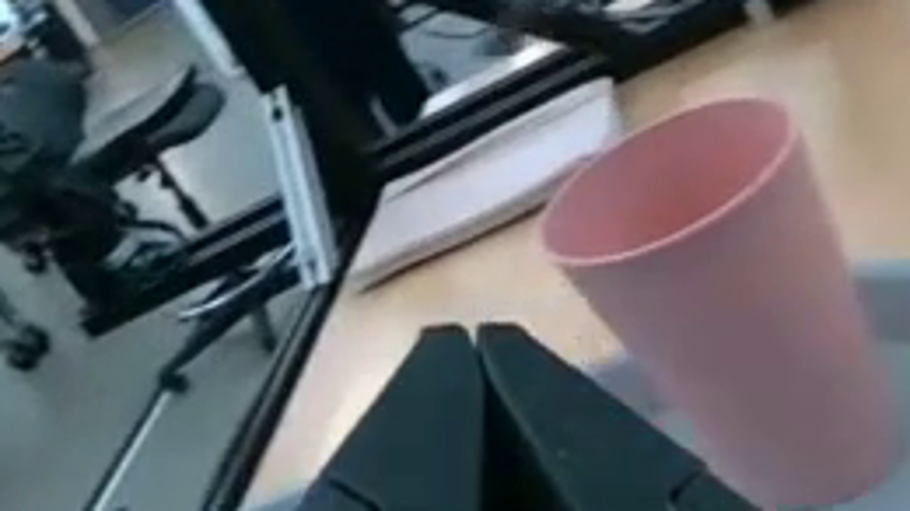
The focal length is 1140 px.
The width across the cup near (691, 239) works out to 63 mm.
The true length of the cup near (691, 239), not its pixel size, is 123 mm.
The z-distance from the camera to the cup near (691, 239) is 293 mm.
